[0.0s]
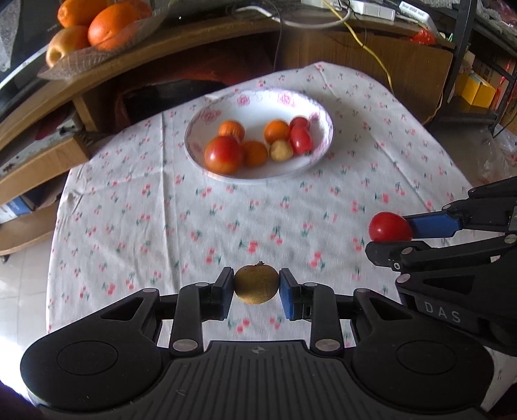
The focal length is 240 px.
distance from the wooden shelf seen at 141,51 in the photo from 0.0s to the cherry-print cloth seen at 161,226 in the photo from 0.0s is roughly 258 mm
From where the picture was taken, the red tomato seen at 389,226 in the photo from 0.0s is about 153 mm away.
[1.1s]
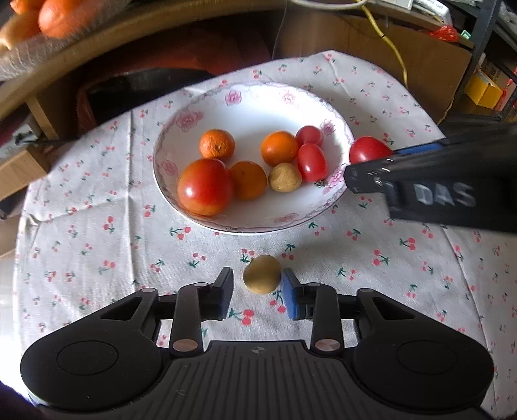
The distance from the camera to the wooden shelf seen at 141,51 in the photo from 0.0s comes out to 259 mm.
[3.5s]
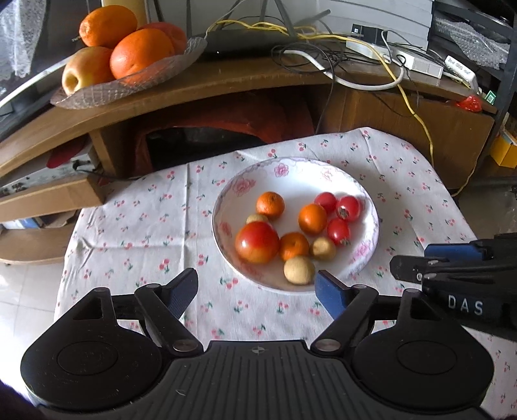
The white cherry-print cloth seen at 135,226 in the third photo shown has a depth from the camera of 297 mm.
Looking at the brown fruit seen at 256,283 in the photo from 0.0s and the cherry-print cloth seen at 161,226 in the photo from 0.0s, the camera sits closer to the brown fruit.
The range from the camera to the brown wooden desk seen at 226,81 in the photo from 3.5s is 270 mm.
